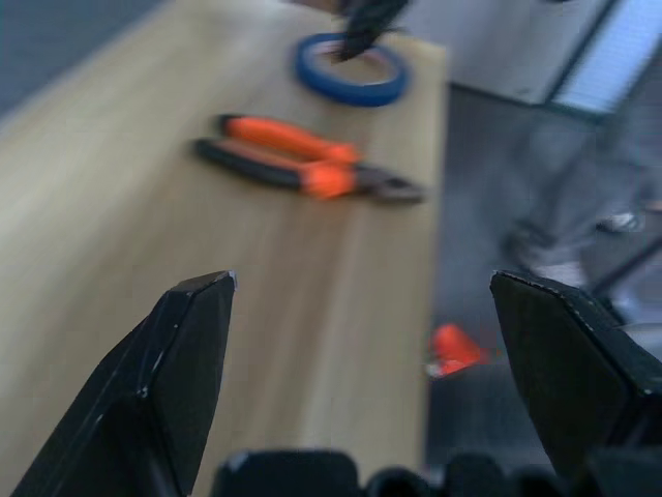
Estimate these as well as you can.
Prompt: What's the distance between the surface at (414, 312) and the surface at (107, 165) (mm)? No need to be exact. Say it as you would aloud.
Response: Two hundred nineteen millimetres.

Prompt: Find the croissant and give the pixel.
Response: Not in this picture.

Prompt: Tell me the distance from the viewpoint to the surface at (133, 352). I need it in mm. No need to be exact. Say it as you would aloud.
Response: Sixty-six millimetres.

